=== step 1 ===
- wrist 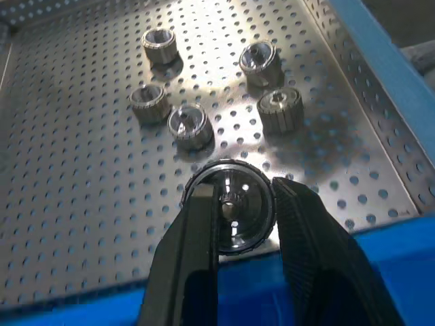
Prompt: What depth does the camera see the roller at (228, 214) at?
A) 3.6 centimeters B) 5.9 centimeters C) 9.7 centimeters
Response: C

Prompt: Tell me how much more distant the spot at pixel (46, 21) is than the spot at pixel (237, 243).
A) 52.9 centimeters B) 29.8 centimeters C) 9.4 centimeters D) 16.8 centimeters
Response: B

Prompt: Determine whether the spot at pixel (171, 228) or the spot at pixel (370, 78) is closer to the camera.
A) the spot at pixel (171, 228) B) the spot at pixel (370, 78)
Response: A

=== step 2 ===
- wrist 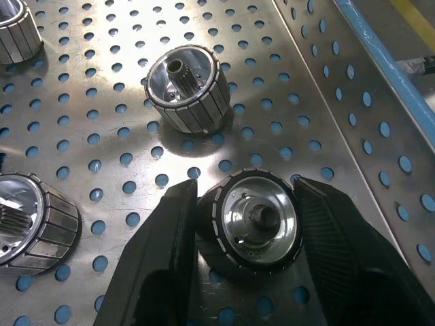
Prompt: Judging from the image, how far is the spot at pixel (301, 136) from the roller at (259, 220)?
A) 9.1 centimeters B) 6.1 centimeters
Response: B

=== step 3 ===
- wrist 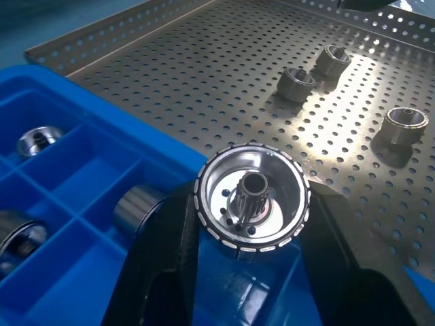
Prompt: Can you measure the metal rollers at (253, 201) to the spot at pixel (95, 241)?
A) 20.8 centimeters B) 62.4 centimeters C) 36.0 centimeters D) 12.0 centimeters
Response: D

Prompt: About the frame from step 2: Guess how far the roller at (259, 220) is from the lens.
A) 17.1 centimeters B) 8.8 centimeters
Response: B

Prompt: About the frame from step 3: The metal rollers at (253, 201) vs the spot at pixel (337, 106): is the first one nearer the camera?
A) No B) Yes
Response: B

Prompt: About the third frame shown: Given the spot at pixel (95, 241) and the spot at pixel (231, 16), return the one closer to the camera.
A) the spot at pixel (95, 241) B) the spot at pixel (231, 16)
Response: A

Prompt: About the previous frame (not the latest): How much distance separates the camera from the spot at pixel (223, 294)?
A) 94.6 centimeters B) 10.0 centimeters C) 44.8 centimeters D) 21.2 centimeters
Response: B

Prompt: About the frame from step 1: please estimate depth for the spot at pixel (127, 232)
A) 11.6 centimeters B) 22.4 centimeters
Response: B

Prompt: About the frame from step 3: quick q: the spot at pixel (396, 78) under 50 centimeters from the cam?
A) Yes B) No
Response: A

